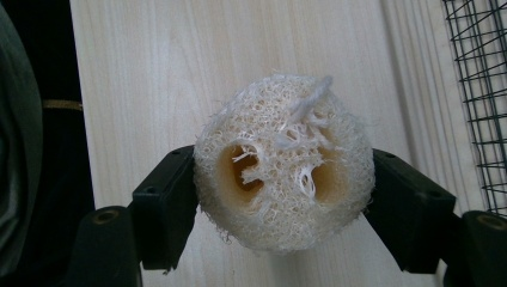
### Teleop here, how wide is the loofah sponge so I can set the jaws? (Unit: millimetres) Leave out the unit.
53

